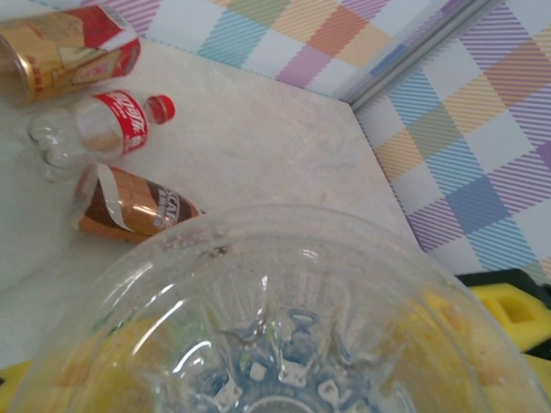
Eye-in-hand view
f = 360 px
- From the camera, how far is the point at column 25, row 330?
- 25.7 centimeters
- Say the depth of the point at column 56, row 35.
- 31.4 centimeters
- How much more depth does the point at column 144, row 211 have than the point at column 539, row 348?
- 16.9 centimeters
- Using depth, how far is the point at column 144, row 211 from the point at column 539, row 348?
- 27.0 centimeters
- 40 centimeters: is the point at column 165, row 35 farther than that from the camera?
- yep
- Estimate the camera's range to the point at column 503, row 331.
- 11.3 centimeters
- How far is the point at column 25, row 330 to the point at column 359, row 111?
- 77.1 centimeters
